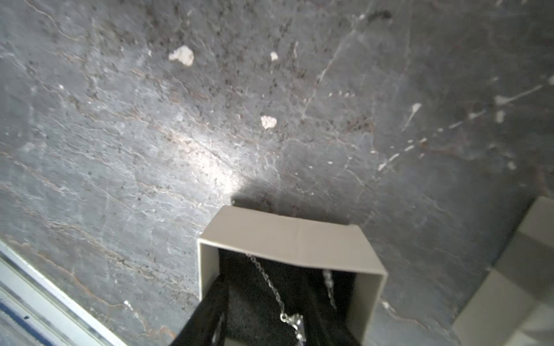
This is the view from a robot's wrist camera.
What planar move lines the claw up with the box seen at (x=491, y=325), no forward motion? I need it in cm. Round it.
=> 11 cm right and 2 cm down.
